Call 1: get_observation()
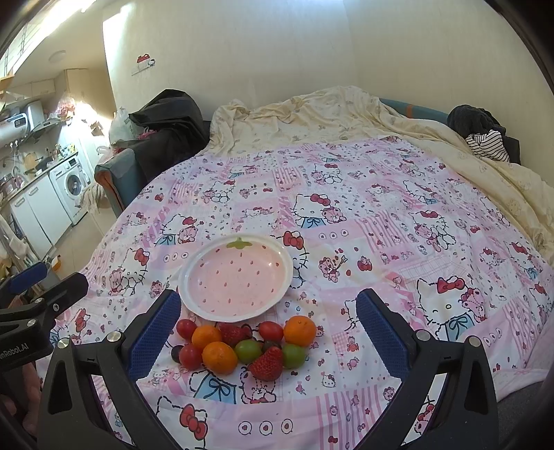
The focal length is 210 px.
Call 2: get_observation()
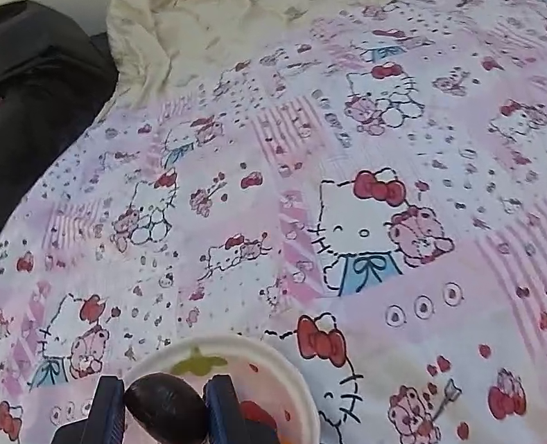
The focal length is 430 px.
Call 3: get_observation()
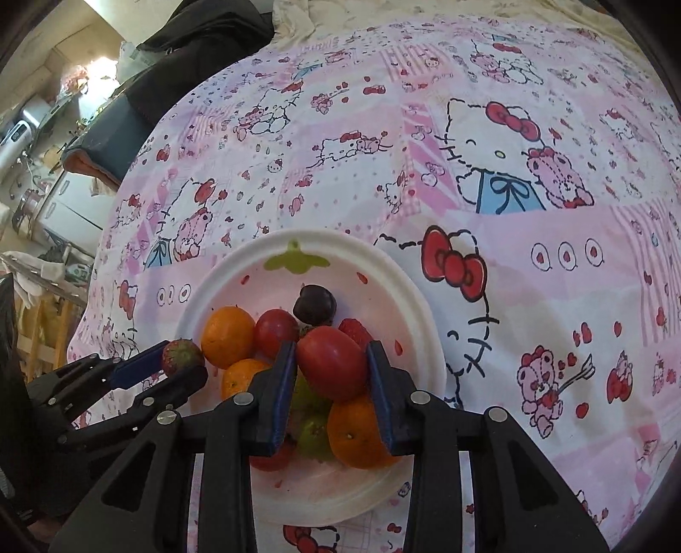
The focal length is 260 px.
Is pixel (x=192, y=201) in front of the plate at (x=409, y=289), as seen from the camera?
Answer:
no
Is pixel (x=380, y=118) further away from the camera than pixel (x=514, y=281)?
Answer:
yes
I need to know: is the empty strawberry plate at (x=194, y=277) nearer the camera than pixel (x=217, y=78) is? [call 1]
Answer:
yes
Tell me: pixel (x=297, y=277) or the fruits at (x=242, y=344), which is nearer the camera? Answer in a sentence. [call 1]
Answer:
Pretty sure it's the fruits at (x=242, y=344).
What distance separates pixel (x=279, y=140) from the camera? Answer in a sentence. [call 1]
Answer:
The depth is 1052 mm.
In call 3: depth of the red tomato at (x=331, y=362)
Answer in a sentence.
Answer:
It's roughly 109 mm from the lens.
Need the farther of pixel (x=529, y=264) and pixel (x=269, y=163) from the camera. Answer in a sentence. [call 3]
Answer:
My answer is pixel (x=269, y=163).
